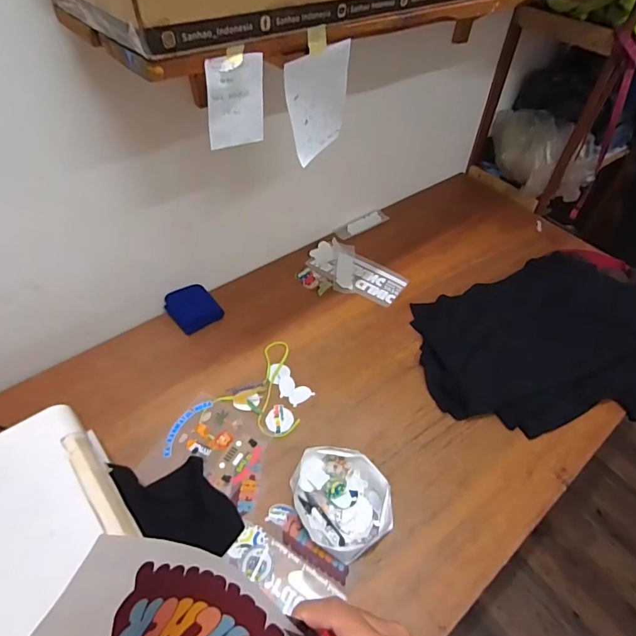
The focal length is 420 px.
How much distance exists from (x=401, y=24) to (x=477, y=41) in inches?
30.59

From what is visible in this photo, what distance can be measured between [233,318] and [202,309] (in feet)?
0.259

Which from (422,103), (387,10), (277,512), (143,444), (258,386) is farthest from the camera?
(422,103)

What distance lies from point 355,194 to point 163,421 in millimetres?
864

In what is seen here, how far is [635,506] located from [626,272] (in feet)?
3.225

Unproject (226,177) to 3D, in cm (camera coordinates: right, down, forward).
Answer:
(-22.1, -34.2, 104.9)

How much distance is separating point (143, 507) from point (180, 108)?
2.594ft

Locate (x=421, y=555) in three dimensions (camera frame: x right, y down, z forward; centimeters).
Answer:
(18.8, 43.0, 75.6)

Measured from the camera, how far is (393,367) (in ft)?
3.299

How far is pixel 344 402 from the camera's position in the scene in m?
0.953

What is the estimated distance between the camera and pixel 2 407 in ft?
3.019

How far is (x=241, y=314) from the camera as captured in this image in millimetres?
1094

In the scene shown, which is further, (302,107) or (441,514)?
(441,514)

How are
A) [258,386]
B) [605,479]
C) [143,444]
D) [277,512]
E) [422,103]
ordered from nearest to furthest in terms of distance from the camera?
[277,512]
[143,444]
[258,386]
[422,103]
[605,479]

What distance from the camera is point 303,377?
98.5 centimetres

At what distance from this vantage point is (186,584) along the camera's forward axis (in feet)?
0.768

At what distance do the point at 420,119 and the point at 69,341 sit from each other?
115.6cm

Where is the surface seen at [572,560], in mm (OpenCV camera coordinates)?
(905, 865, 1464)

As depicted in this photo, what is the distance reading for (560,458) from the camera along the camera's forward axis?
2.879ft

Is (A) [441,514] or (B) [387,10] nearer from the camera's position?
(B) [387,10]

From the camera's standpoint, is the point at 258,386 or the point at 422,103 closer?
the point at 258,386

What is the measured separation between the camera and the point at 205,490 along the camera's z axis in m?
0.808

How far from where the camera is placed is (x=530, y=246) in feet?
4.314
